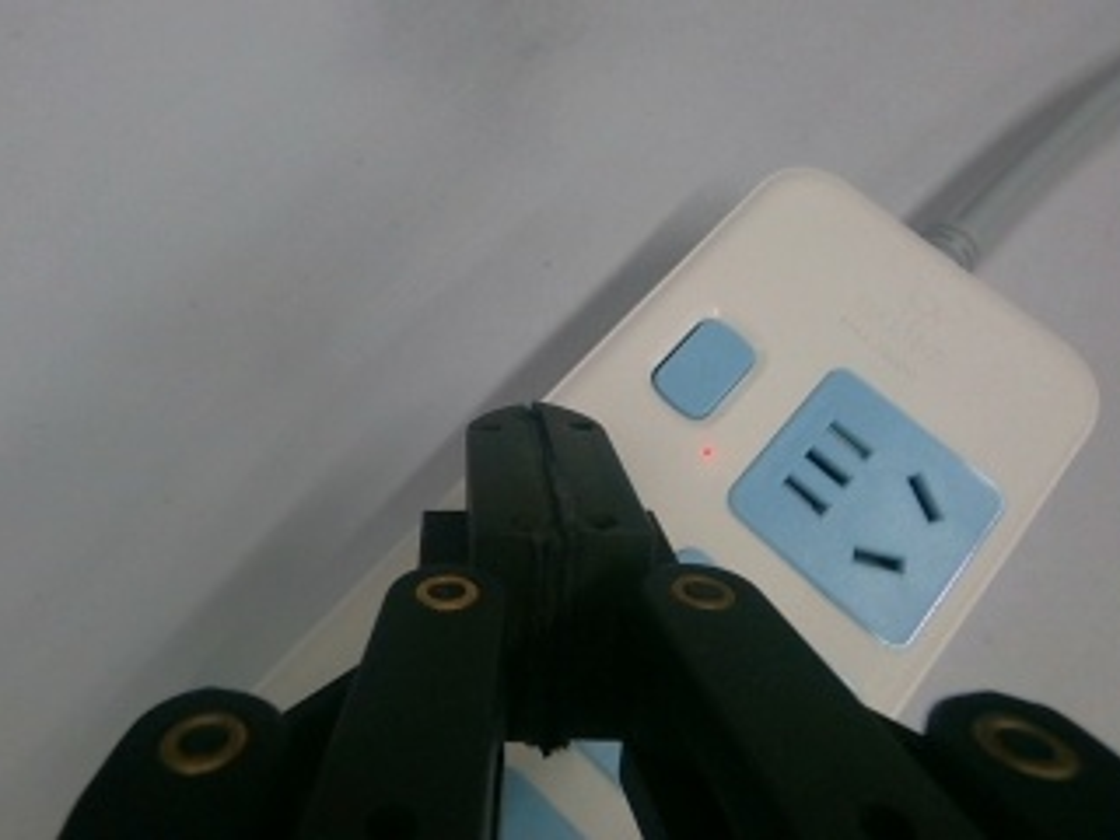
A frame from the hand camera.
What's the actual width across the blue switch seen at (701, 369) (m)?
~0.012 m
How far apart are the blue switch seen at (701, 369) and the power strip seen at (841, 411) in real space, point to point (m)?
~0.024 m
